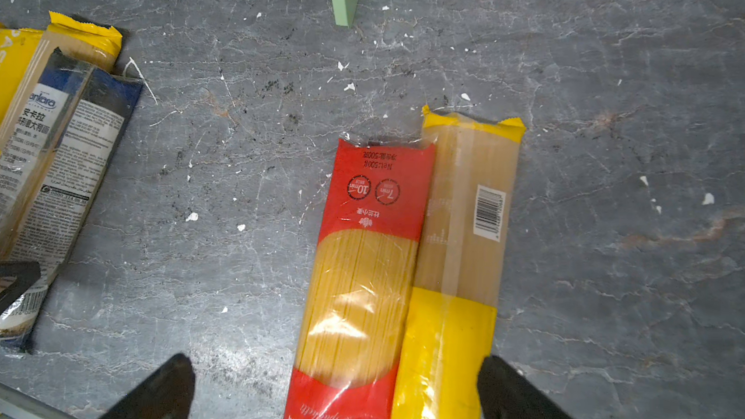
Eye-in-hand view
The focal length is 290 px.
Checking alignment with the red bag at pixel x=362, y=283: does the arm go left or right?
Answer:
Right
Do I correct left or right to get aligned with the yellow bag at pixel x=453, y=301?
Answer:
Right
Is the gripper going to be short of the yellow bag at pixel x=453, y=301 even after moving 7 centimeters in the direction it points?
Answer:
Yes
How far in front of the tool tip does the red bag at pixel x=362, y=283 sit along the tool axis, ignoring sideways offset?
Answer:
11.6 centimeters
